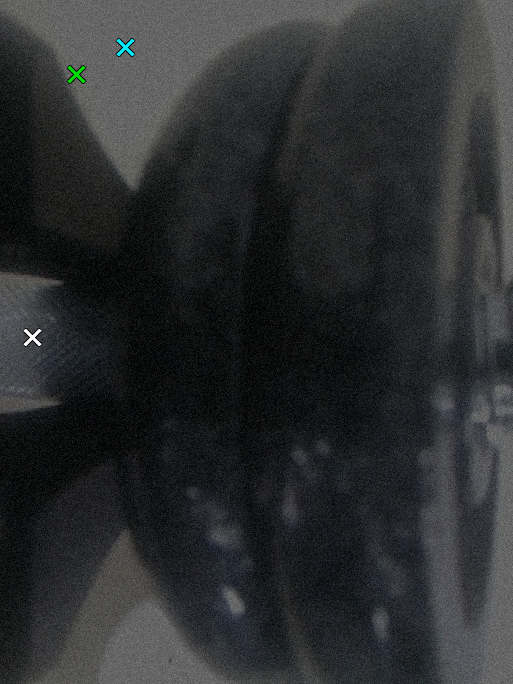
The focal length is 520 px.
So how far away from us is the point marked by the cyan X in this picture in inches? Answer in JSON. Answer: {"result_in": 9.5}
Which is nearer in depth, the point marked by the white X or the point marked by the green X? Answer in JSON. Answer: {"result": "point marked by the white X"}
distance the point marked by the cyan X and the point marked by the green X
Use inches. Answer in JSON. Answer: {"result_in": 1.0}
